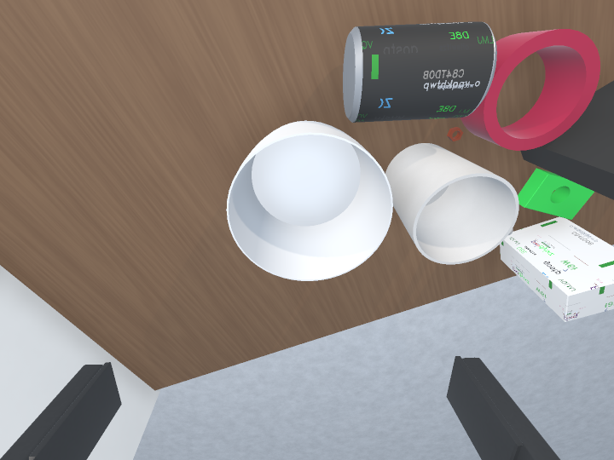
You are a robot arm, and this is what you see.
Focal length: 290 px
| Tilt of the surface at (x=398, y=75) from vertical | 87° |
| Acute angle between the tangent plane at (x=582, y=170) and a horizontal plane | 90° |
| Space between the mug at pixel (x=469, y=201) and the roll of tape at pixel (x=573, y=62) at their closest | 3 centimeters |
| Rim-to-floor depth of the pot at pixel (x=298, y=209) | 9 centimeters |
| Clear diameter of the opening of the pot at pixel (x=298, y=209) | 14 centimeters |
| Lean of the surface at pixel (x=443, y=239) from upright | 2° |
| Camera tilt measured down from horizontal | 59° |
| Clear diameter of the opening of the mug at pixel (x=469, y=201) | 8 centimeters |
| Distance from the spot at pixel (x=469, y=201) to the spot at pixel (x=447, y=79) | 14 centimeters |
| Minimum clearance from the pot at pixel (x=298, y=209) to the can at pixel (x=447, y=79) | 1 centimeter |
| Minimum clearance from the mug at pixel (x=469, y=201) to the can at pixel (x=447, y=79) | 3 centimeters |
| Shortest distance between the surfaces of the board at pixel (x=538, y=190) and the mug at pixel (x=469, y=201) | 6 centimeters |
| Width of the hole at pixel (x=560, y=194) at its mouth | 2 centimeters |
